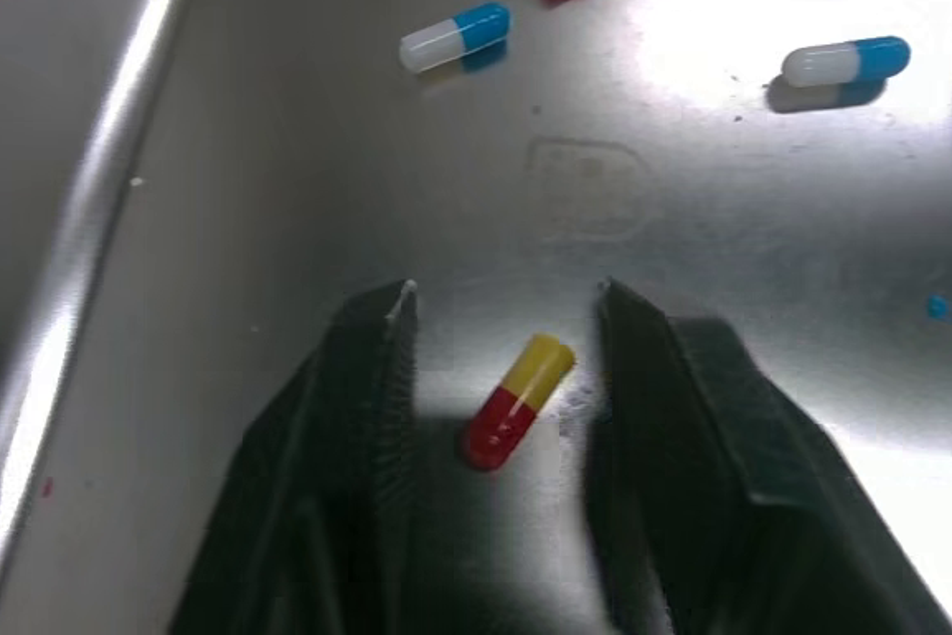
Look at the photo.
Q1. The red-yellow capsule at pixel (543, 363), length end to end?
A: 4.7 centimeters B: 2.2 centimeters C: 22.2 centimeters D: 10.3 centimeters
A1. B: 2.2 centimeters

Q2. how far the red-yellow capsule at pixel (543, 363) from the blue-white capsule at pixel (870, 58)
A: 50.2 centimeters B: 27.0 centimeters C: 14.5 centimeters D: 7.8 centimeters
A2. D: 7.8 centimeters

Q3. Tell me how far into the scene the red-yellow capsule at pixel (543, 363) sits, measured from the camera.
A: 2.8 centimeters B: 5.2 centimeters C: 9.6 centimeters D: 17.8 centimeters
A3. C: 9.6 centimeters

